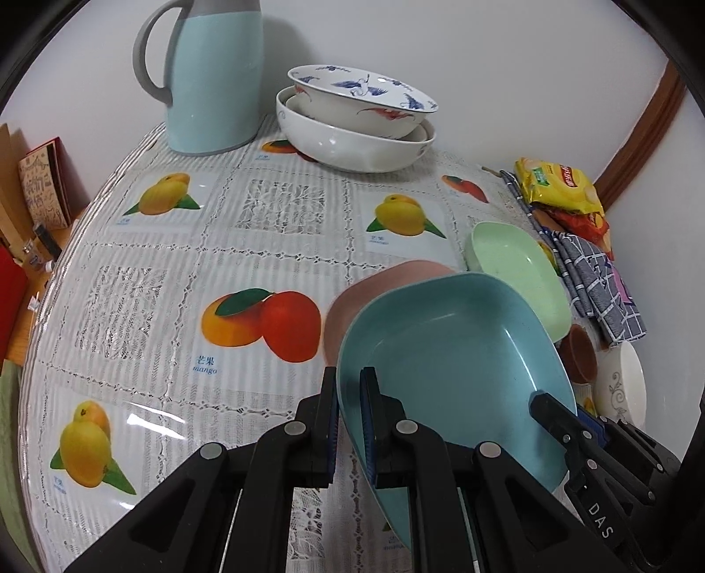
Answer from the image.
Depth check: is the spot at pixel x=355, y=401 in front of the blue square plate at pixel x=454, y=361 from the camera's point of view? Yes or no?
yes
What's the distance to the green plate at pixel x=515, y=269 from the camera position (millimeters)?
281
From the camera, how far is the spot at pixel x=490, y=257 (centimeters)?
27.7
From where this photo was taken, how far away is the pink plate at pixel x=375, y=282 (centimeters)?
18.9
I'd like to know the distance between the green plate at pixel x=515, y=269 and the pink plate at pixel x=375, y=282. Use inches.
8.2
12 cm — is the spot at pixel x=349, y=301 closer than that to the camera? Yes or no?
no
